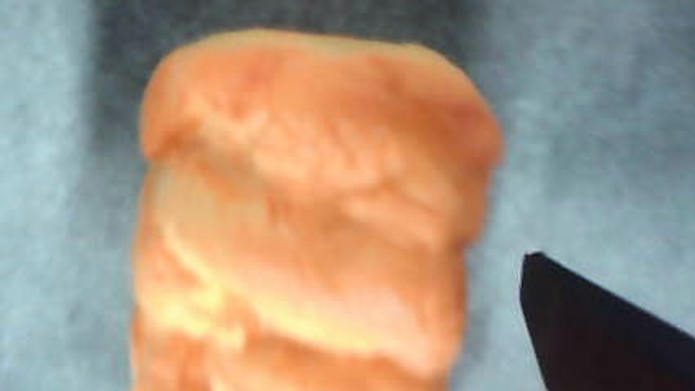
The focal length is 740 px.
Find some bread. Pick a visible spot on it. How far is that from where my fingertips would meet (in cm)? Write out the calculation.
Where the fingertips would meet: pixel (254, 279), depth ≈ 12.3 cm
Bread: pixel (313, 206), depth ≈ 10.8 cm
Ahead = object depth − fingertip depth = 10.8 − 12.3 = -1.5 cm
Right of the fingertips ≈ 0.8 cm
Down from the fingertips ≈ -1.4 cm
Distance = √(ahead² + right² + down²) = √((-1.5)² + 0.8² + (-1.4)²) = 2.2 cm
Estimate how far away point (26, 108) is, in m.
0.157
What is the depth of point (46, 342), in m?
0.170
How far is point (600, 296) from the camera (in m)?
0.103
